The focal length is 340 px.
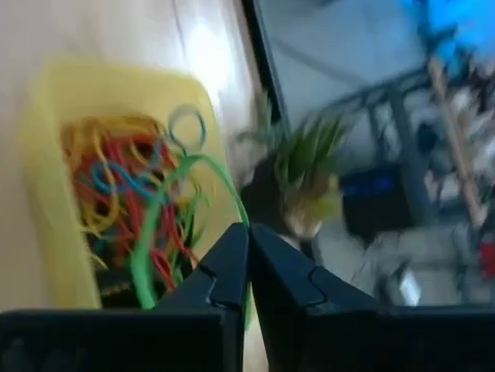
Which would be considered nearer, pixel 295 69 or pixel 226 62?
pixel 226 62

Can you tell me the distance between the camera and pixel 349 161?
10.232 ft

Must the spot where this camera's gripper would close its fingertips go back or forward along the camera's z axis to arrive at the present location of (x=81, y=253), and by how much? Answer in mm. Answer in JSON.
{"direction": "forward", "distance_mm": 48}

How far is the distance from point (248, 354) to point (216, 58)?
0.322 m

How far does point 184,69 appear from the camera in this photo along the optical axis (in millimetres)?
344

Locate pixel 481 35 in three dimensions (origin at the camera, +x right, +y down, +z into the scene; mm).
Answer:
(2425, -1564, 3639)

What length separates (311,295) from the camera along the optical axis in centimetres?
6.5

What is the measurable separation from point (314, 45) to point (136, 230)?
10.411 ft

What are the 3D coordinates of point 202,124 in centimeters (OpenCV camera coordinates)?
(-3.6, -4.8, 26.2)

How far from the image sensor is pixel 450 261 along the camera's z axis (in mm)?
3786

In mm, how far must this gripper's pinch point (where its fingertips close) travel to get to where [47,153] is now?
127

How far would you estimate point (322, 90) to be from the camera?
2956mm

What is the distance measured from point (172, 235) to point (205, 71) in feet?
0.694

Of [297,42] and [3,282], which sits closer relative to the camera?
[3,282]

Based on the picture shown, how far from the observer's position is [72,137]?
0.217 metres

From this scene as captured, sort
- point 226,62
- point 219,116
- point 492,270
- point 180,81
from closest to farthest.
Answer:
point 180,81
point 219,116
point 226,62
point 492,270

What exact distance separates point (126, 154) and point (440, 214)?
118.26 inches

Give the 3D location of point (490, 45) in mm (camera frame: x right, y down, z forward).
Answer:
(2484, -1446, 3593)

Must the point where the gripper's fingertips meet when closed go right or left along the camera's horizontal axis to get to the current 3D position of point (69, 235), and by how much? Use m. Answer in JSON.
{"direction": "left", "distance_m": 0.093}

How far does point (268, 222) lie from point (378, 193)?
240.0 centimetres

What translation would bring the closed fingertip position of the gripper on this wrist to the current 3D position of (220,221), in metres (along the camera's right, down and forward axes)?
(-0.024, 0.010, 0.154)

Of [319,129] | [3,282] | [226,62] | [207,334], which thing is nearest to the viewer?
[207,334]

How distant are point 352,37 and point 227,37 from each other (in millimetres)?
3935

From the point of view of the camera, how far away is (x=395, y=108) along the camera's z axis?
2.781 m

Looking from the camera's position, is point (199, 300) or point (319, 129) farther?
point (319, 129)

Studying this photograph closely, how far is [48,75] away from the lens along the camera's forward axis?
16.6cm

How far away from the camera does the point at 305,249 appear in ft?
1.473
